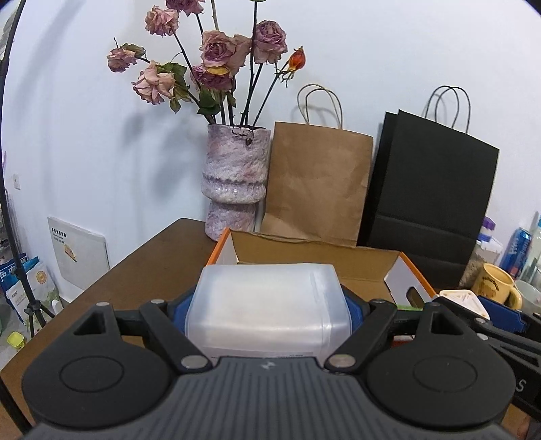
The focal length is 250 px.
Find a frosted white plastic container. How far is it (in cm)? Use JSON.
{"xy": [279, 324], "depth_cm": 9.6}
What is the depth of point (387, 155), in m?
0.414
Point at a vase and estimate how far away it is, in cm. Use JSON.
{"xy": [235, 168], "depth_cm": 45.3}
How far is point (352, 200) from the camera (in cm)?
48.7
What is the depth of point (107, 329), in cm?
6.7
